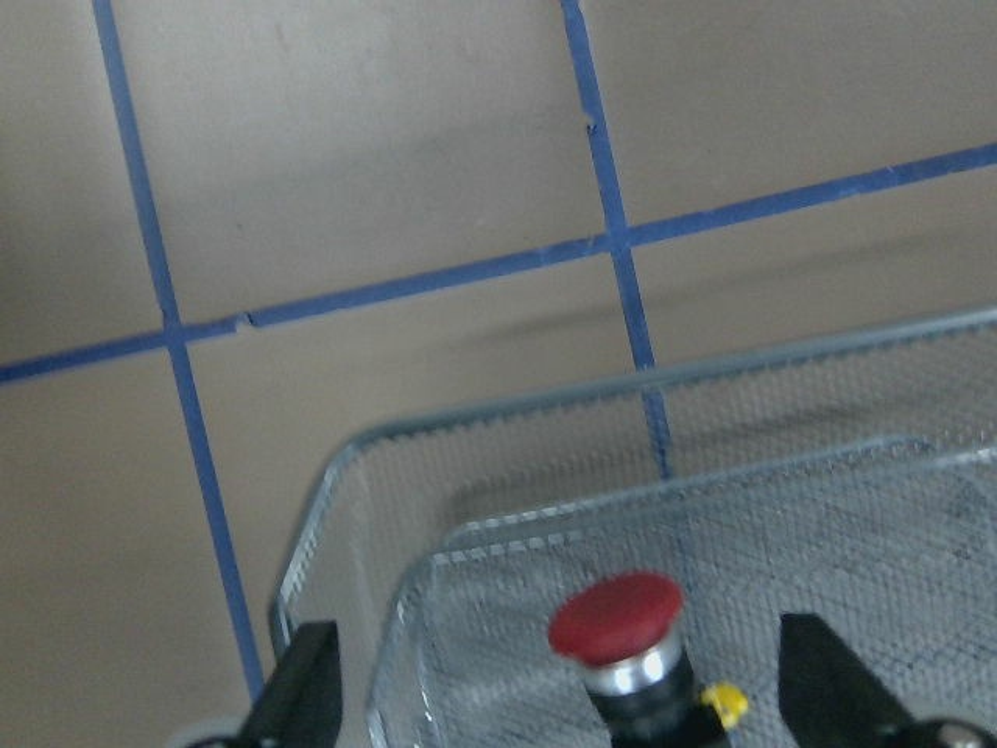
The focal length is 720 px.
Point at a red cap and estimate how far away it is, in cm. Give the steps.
Position in the image: (625, 614)
Opposite edges: (555, 650), (680, 587)
Apparent size = sqrt((680 - 555)^2 + (650 - 587)^2) = 140 px
Actual size ≈ 4.3 cm
Depth = focal length * actual size / apparent size = 720 * 4.3 / 140 = 22.1 cm
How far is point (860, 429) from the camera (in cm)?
35.8
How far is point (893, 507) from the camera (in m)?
0.346
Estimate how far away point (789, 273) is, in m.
0.358
